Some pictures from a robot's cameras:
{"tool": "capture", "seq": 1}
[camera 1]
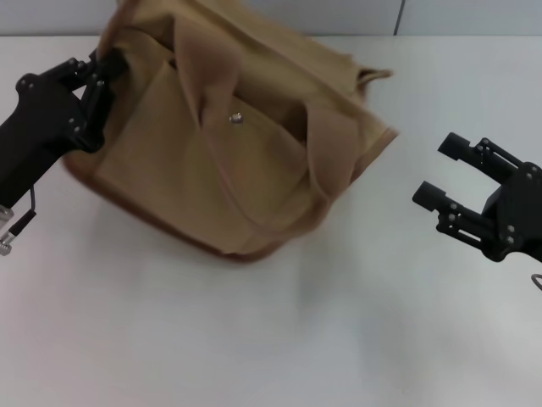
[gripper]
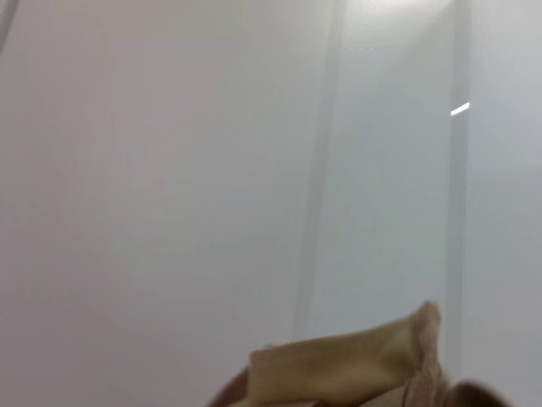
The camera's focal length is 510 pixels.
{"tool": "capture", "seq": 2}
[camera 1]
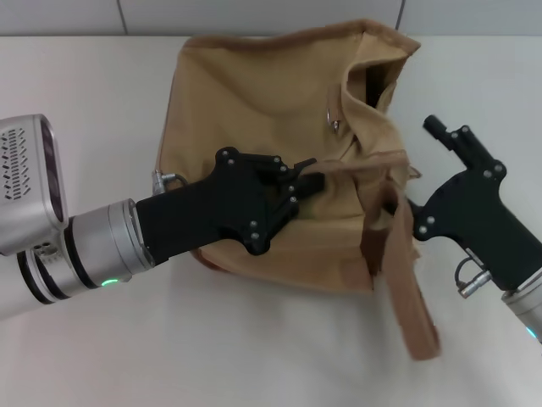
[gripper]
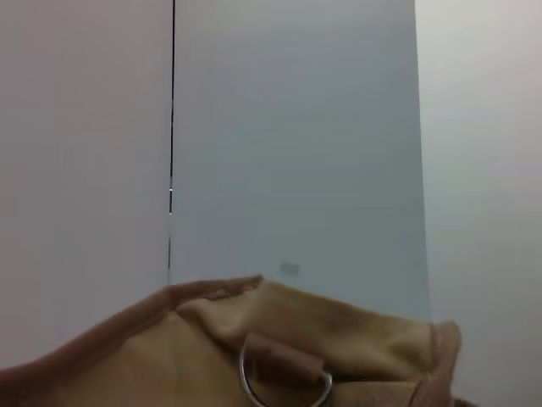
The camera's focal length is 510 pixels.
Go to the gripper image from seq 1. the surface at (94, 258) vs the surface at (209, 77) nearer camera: the surface at (94, 258)
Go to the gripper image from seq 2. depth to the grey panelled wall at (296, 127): 33.2 in
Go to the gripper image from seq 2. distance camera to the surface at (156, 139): 33.0 in
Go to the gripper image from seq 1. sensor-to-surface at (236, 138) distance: 24.5 in
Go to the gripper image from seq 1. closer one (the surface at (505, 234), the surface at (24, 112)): the surface at (24, 112)
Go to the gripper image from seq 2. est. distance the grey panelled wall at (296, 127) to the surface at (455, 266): 17.7 in
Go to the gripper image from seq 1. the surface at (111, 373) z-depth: 19.2 in
